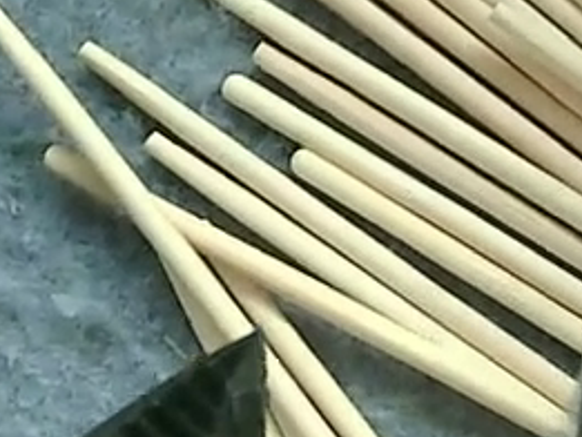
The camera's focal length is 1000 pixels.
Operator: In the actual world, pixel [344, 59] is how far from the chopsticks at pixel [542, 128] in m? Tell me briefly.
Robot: The Euclidean distance from pixel [344, 59] to the chopsticks at pixel [542, 128] measures 0.040 m.
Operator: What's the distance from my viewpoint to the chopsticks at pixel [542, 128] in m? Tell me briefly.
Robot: The estimated depth of the chopsticks at pixel [542, 128] from the camera is 0.192 m.
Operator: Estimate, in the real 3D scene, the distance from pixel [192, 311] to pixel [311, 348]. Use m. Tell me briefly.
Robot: Taking depth into account, pixel [192, 311] and pixel [311, 348] are 0.024 m apart.
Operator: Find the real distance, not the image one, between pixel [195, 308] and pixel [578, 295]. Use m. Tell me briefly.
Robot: The Euclidean distance from pixel [195, 308] to pixel [578, 295] measures 0.071 m.
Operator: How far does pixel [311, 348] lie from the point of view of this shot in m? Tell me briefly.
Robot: Pixel [311, 348] sits 0.191 m from the camera.
